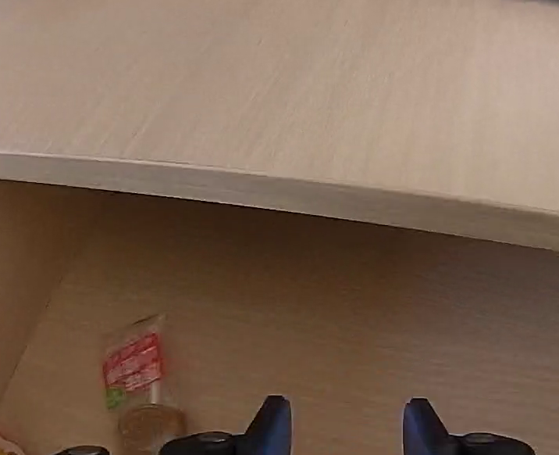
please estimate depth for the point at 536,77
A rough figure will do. Its depth is about 0.25 m.
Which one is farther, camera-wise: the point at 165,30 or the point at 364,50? It would be the point at 165,30.
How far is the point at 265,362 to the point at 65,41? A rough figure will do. It's about 0.24 m.
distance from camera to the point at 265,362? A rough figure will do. 0.35 m.
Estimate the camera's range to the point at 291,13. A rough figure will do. I'd estimate 0.32 m.
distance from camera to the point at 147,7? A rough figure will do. Estimated at 0.36 m.
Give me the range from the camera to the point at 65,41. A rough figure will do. It's roughly 0.35 m from the lens.
